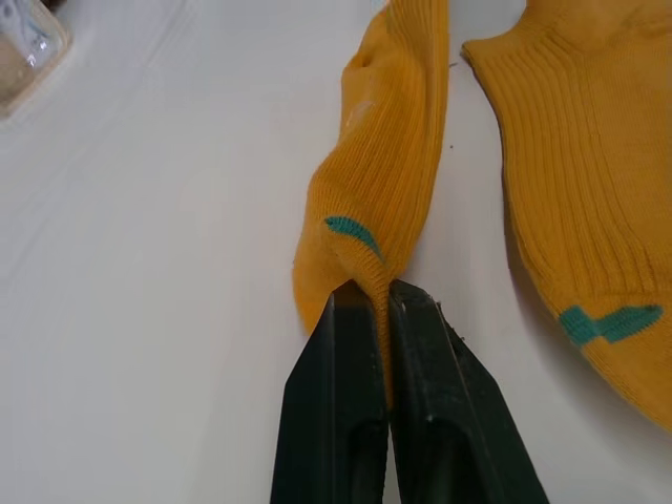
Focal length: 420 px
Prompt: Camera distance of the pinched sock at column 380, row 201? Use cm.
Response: 11.6 cm or so.

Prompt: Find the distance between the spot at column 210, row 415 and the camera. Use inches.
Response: 5.4 in or so.

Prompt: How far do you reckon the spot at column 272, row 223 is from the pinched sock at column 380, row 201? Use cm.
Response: About 7.6 cm apart.

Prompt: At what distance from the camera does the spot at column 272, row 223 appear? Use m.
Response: 0.181 m, roughly.

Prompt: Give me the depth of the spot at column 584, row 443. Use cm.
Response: About 10.3 cm from the camera.

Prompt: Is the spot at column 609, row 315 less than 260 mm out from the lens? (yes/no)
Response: yes

